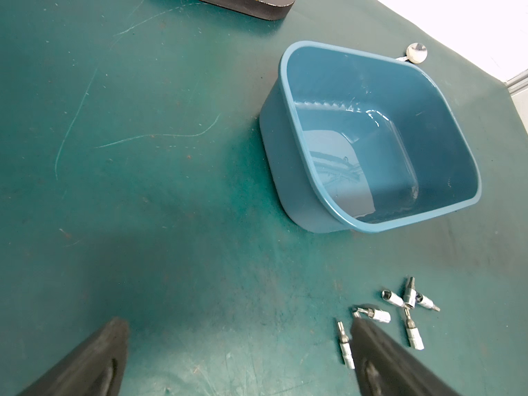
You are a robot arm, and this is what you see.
The lateral move that lines the hand up with the blue storage box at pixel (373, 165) is 6.3 inches to the right.
